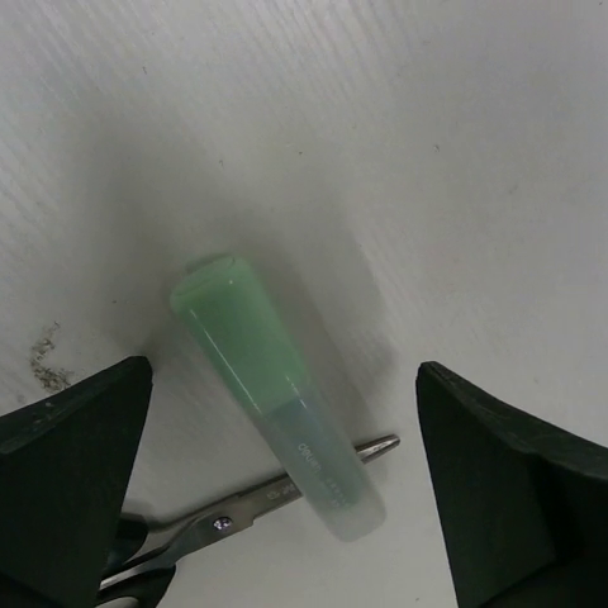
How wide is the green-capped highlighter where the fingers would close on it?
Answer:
About 0.021 m, judging by the image.
